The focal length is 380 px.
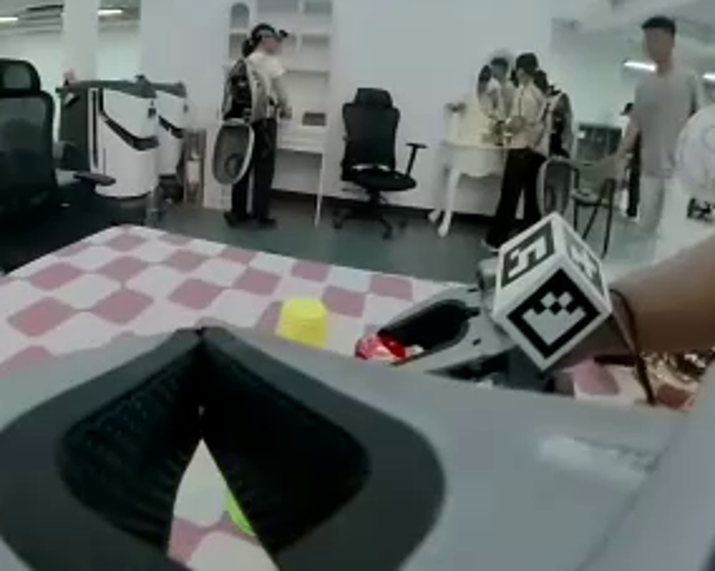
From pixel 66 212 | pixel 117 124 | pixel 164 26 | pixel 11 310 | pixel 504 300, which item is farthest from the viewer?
pixel 164 26

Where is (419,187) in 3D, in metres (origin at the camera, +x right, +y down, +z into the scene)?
(0.579, -0.845, 3.542)

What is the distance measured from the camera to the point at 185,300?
0.53 meters

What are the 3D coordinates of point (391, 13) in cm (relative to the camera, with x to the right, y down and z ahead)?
(46.5, -223.1, 284.5)

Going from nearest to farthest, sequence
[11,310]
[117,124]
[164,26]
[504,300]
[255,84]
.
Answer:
[504,300] → [11,310] → [117,124] → [255,84] → [164,26]

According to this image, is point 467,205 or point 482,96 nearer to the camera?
point 482,96

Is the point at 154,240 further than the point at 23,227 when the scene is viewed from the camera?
No

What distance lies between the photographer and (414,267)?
8.876ft

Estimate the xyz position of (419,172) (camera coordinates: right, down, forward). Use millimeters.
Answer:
(584, -968, 3480)

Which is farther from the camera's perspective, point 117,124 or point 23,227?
point 117,124

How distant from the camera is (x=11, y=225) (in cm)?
110.7

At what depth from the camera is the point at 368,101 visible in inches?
121.75

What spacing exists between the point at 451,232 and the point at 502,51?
1.62m

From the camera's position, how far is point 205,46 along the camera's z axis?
2780 millimetres

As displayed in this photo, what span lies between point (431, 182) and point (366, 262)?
1.33 metres

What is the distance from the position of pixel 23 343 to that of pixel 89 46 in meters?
3.09

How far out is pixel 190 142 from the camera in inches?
110.17

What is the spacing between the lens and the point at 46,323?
0.39m

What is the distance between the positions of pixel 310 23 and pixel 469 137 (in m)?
1.69

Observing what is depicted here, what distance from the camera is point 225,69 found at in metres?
2.88

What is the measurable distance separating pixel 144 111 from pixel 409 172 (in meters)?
2.17

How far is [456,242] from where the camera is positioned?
3.26 meters

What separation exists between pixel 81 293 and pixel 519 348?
52.1 cm
